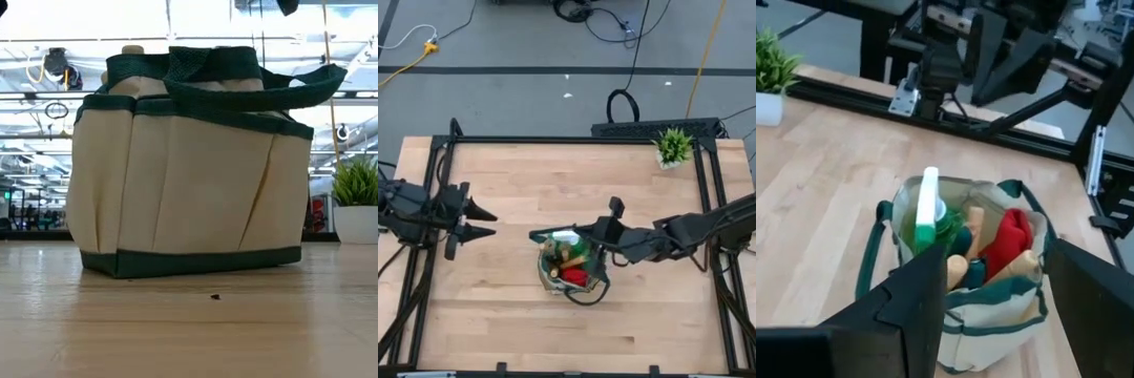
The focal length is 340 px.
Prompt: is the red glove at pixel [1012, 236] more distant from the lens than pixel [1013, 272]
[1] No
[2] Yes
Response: [2] Yes

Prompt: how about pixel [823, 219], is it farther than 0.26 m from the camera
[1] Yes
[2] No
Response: [1] Yes

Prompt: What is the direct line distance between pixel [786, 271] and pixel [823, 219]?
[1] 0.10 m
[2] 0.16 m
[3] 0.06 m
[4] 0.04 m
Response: [1] 0.10 m

